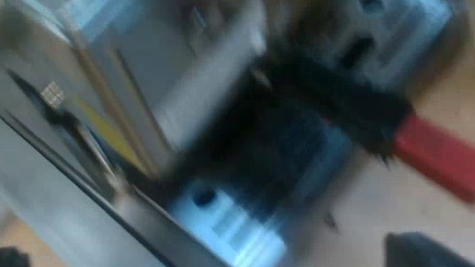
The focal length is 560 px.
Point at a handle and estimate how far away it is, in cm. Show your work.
Location: (436, 154)
Endpoints: (428, 178), (454, 137)
Span in the image = sqrt((454 - 428)**2 + (178 - 137)**2) = 49 px
Real span ~ 2.2 cm
Depth = focal length * real span / span in the image = 560 * 2.2 / 49 = 25.1 cm
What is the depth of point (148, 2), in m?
0.184
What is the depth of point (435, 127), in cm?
26.7
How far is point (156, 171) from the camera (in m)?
0.248
